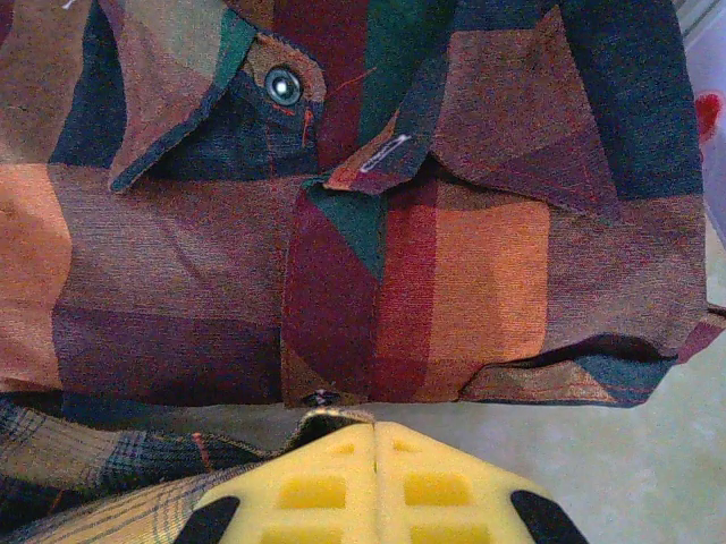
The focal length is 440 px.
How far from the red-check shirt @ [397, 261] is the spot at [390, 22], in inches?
3.4 inches or so.
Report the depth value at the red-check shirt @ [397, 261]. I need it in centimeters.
It's about 13.6 centimeters away.
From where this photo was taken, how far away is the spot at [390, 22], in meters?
Roughly 0.152 meters from the viewpoint.
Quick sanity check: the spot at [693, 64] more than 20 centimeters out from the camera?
yes
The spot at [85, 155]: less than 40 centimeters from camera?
yes
